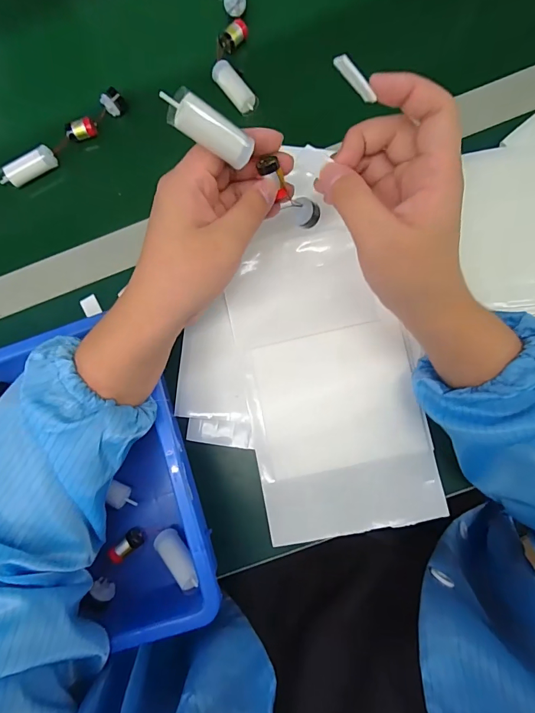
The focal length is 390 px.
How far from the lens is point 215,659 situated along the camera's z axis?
0.273 m

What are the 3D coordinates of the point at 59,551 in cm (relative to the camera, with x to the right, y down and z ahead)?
(-14.4, 13.5, 26.9)

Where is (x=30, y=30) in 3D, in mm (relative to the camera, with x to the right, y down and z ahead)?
(-457, -627, 749)

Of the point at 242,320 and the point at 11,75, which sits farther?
the point at 11,75

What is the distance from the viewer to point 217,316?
35.6 cm

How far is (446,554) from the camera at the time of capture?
36.9 centimetres

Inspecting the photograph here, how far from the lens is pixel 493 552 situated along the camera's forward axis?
1.379 ft

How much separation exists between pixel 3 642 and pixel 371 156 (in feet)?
1.236

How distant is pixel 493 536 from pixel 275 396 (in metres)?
0.322

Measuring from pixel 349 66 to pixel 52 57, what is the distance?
904 millimetres

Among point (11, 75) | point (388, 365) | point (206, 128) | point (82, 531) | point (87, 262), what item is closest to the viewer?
point (206, 128)

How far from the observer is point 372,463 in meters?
0.334

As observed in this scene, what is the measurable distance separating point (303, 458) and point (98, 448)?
168mm

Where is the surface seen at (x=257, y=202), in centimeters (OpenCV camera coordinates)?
(-0.7, -10.7, 27.0)

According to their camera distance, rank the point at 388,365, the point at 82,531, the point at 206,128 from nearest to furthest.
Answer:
the point at 206,128 → the point at 82,531 → the point at 388,365

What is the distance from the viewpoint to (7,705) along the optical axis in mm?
212

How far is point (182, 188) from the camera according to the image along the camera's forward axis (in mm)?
246

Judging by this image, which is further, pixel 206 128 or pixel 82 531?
pixel 82 531

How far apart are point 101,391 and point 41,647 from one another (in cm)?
15.5

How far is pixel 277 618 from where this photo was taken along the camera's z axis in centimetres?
31.7

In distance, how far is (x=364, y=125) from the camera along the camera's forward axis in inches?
9.74

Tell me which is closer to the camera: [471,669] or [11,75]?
[471,669]

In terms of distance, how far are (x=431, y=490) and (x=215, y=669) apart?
211mm
